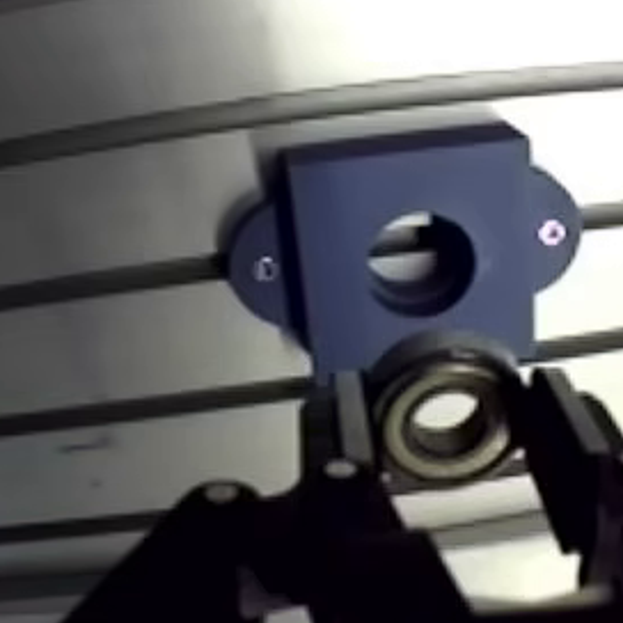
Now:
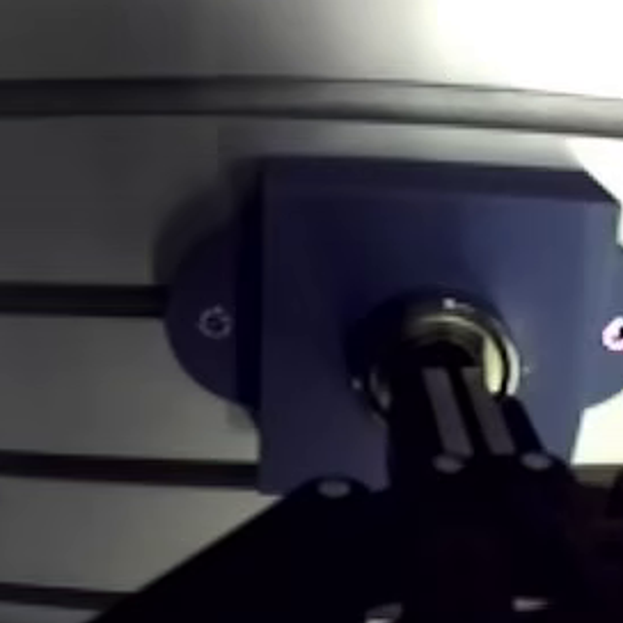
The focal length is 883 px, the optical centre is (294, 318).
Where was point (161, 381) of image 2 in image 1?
[231, 324]
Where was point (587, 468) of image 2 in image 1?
[555, 342]
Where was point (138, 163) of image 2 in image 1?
[195, 168]
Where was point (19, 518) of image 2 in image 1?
[133, 456]
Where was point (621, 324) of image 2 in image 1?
[552, 225]
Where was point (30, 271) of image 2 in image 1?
[125, 258]
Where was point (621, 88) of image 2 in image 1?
[524, 60]
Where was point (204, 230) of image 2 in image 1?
[248, 208]
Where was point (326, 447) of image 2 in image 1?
[360, 344]
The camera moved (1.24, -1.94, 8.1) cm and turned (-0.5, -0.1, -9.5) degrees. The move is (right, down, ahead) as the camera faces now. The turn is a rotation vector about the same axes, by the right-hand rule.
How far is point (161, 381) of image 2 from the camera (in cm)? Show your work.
Same point in image 1: (231, 324)
Lens distortion: small
Corrected for the turn = (231, 324) rotated by (0.5, 0.1, 9.5) degrees = (233, 306)
Parallax in y = 306 - 381 = -75 px
Pixels from centre = 306 - 318 = -12 px
Depth = (focal length * move down - pixels from centre * move ahead) / parallax = (883 * (-1.94) - (-12) * 8.1) / (-75) = (-1713.02 - (-97.2)) / (-75) = -1615.82 / (-75) = 21.5 cm
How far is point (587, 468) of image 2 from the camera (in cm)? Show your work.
Same point in image 1: (555, 342)
Lens distortion: too large to triangulate
Estimated depth ≈ 23.2 cm
